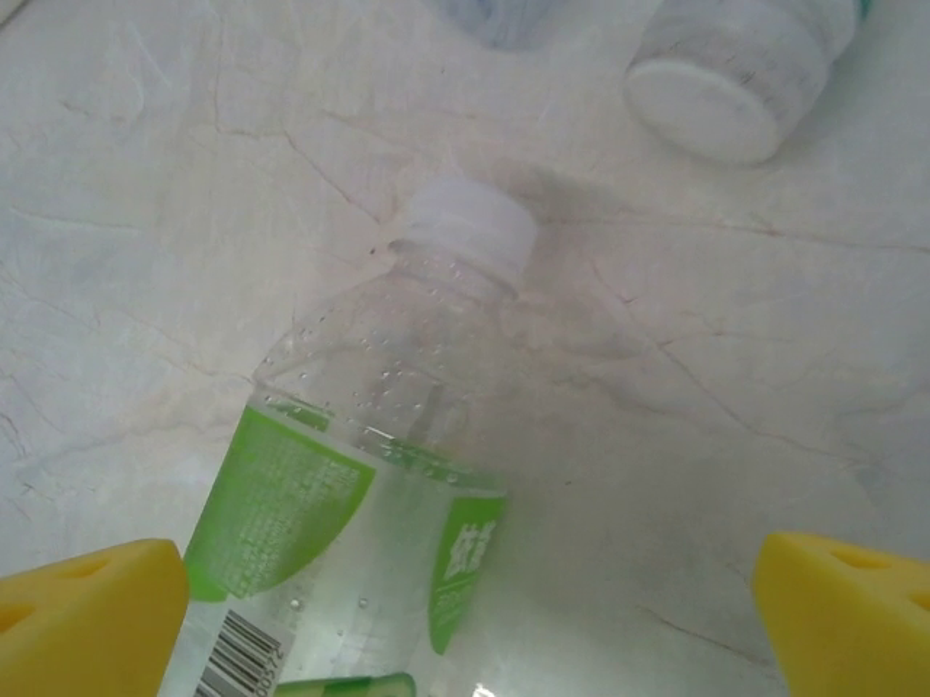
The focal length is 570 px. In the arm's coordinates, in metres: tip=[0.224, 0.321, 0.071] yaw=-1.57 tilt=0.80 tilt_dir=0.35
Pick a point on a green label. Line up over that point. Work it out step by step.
Green label: at (349, 508)
Spot straight below the gripper: (542, 548)
Offset right in the image ≈ -0.024 m
Offset up in the image ≈ 0.009 m
Image right, in the arm's axes = (cos(yaw), sin(yaw)) = (cos(-1.57), sin(-1.57)) = (0.001, -1.000)
Image up, in the arm's axes = (-sin(yaw), cos(yaw)) = (1.000, 0.001)
Move = offset right × image right + offset up × image up = -0.024 × (0.001, -1.000) + 0.009 × (1.000, 0.001) = (0.009, 0.024) m
Goal = tip + move = (0.224, 0.321) + (0.009, 0.024) = (0.233, 0.345) m
Length of the move = √(0.009² + 0.024²) = 0.026 m
Already lined up (within 0.02 m)? 0.026 ≥ 0.02, so no
